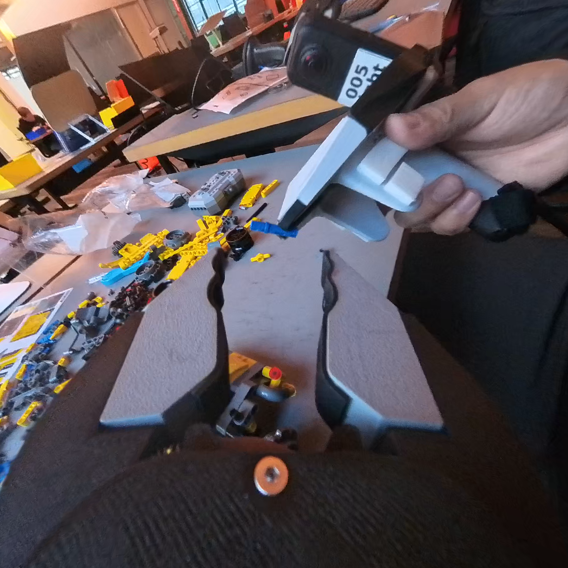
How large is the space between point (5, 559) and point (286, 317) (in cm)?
22.0

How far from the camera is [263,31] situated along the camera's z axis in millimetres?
3043

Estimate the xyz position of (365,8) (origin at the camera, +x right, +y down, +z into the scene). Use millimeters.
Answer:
(245, -834, 851)

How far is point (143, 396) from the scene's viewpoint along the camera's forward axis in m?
0.066

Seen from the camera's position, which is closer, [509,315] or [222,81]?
[509,315]

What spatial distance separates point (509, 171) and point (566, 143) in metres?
0.028

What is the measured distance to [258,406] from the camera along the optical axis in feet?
0.685

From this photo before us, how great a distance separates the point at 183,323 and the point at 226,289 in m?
0.234

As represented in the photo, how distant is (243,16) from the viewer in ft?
11.792

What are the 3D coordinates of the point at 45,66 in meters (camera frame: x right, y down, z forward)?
(-1.252, -1.141, 1.414)

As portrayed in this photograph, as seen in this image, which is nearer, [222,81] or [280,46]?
[280,46]

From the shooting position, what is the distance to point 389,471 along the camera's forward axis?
0.052 metres

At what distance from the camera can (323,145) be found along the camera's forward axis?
0.144m

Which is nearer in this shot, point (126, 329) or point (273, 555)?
point (273, 555)

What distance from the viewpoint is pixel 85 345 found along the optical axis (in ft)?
1.054

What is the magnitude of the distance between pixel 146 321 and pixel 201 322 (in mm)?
17

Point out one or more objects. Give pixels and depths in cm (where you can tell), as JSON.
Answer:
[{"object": "blue pin", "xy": [272, 228], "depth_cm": 13.8}, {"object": "table", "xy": [357, 262]}]

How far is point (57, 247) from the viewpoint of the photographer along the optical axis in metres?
0.438
